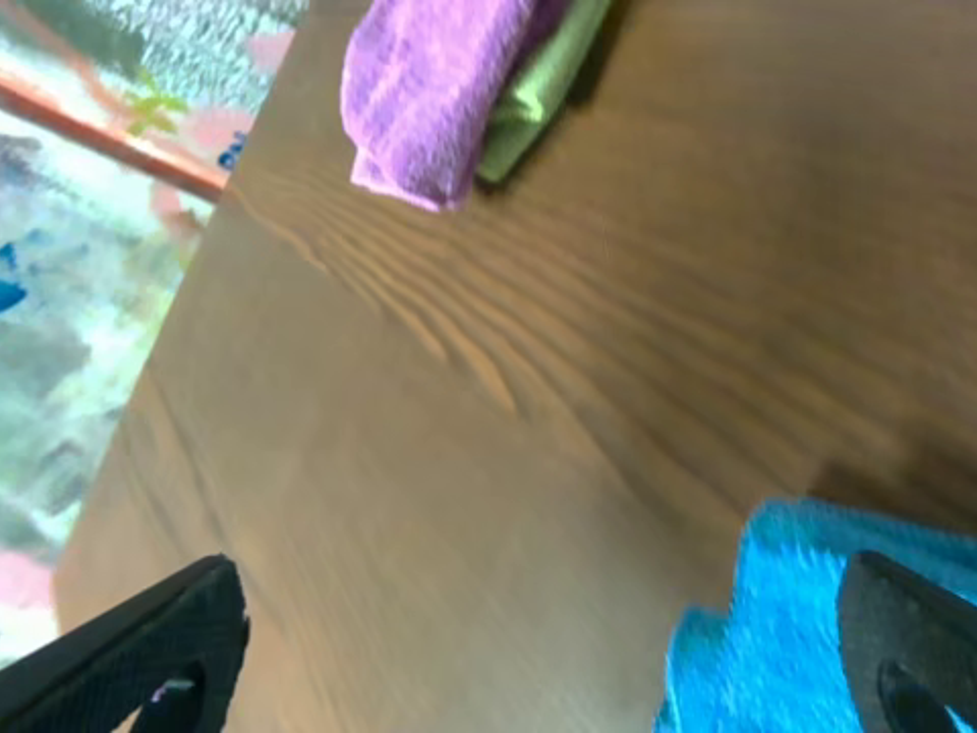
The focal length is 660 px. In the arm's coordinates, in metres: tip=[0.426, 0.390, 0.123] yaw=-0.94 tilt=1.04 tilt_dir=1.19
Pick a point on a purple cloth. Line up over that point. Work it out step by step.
Purple cloth: at (436, 49)
Where the gripper would land: (767, 619)
Offset right in the image ≈ -0.127 m
Offset up in the image ≈ 0.261 m
Image right, in the arm's axes = (cos(yaw), sin(yaw)) = (cos(-0.94), sin(-0.94)) = (0.590, -0.808)
Image up, in the arm's axes = (-sin(yaw), cos(yaw)) = (0.808, 0.590)
Move = offset right · image right + offset up · image up = -0.127 · (0.590, -0.808) + 0.261 · (0.808, 0.590) = (0.136, 0.257) m
Goal = tip + move = (0.426, 0.390) + (0.136, 0.257) = (0.562, 0.647) m
Length of the move = √(0.136² + 0.257²) = 0.291 m
Lined up to begin with (within 0.02 m)? 0.291 ≥ 0.02, so no
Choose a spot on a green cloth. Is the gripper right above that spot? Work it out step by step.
Green cloth: at (526, 108)
Where the gripper would land: (767, 619)
Offset right in the image ≈ -0.096 m
Offset up in the image ≈ 0.225 m
Image right, in the arm's axes = (cos(yaw), sin(yaw)) = (cos(-0.94), sin(-0.94)) = (0.590, -0.808)
Image up, in the arm's axes = (-sin(yaw), cos(yaw)) = (0.808, 0.590)
Move = offset right · image right + offset up · image up = -0.096 · (0.590, -0.808) + 0.225 · (0.808, 0.590) = (0.125, 0.210) m
Goal = tip + move = (0.426, 0.390) + (0.125, 0.210) = (0.551, 0.600) m
Length of the move = √(0.125² + 0.210²) = 0.244 m
Lined up (within 0.02 m)? 0.244 ≥ 0.02, so no
